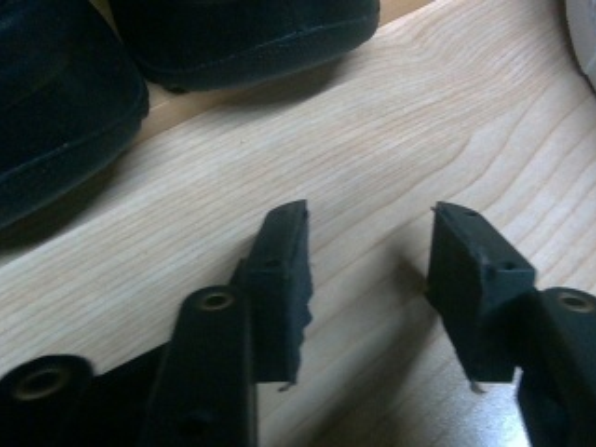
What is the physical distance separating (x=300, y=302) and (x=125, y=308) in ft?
0.176

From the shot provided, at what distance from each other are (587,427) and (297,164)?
100 millimetres

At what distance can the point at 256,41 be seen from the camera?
4.24 inches

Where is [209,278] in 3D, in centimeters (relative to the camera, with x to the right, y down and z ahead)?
(-2.3, 1.5, 11.1)

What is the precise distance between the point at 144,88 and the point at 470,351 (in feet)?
0.360

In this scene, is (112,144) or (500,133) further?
(500,133)

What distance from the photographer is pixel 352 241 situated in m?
0.115

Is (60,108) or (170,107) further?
(170,107)

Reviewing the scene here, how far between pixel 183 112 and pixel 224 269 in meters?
0.058

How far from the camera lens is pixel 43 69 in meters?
0.088

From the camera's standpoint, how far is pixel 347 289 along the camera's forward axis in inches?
4.26

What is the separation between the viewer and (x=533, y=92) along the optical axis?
14.2 centimetres

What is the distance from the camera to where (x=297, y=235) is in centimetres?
8.2

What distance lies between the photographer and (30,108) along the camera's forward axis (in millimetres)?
88

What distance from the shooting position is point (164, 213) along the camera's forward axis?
122 millimetres

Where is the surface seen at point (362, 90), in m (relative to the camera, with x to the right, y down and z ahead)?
(0.023, -0.048, 0.144)

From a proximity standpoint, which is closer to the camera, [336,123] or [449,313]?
[449,313]

